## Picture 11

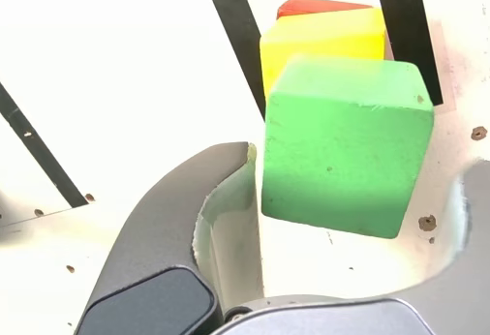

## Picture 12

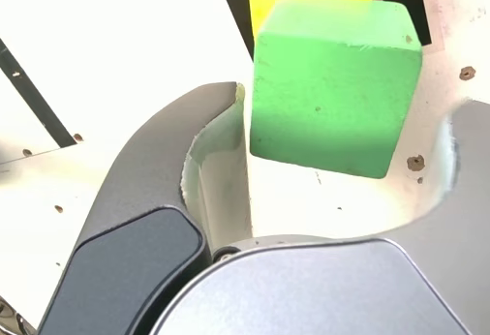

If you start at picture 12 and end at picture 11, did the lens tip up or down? up
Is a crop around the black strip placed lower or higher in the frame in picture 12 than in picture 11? higher
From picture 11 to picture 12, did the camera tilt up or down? down
